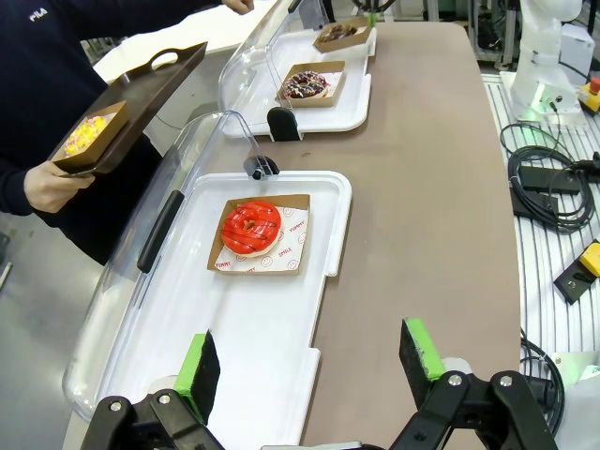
Is the red-iced donut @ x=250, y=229 too wide to go between the gripper's fingers at their full opening of 50 millimeters? Yes or no?

Yes.

In the image, to move the white display tray @ x=259, y=316 to the red-iced donut, is the direction down or up?

up

